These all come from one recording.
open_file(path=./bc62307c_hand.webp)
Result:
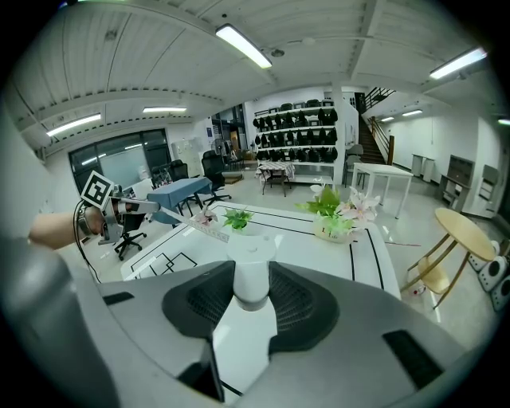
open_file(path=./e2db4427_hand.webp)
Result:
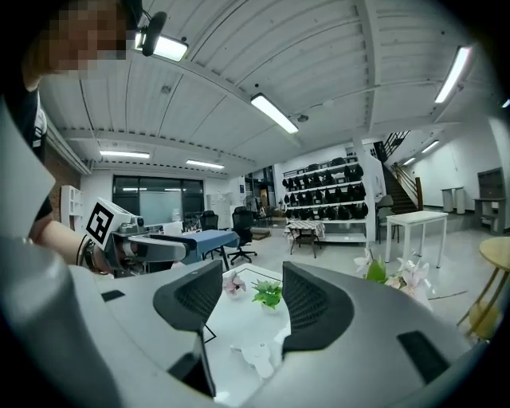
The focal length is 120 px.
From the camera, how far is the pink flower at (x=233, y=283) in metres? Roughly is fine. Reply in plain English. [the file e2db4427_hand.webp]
Maybe 0.4 meters.
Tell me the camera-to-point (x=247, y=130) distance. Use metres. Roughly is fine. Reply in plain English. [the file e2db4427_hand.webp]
2.5 meters or so.
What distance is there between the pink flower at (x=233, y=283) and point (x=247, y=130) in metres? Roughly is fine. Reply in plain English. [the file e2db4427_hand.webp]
Around 2.9 meters, point to point.
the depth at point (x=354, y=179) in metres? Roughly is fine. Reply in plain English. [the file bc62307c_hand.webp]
I'd estimate 1.7 meters.
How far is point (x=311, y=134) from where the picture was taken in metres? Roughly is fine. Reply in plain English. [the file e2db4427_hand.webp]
Roughly 2.8 meters from the viewpoint.
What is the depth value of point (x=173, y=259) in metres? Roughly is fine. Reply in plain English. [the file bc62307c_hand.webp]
Somewhere near 0.3 meters.
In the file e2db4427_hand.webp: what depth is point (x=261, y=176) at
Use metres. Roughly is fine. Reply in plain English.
Depth: 6.0 meters.
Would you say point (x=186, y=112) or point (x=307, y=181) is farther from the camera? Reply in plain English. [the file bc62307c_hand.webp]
Point (x=186, y=112) sits farther back.
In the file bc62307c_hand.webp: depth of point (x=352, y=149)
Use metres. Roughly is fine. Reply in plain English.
Around 2.6 meters.
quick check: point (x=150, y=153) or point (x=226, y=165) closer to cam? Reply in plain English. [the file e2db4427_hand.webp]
I'd say point (x=150, y=153).
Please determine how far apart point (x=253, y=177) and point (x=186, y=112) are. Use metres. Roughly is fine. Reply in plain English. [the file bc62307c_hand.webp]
They're about 3.5 meters apart.
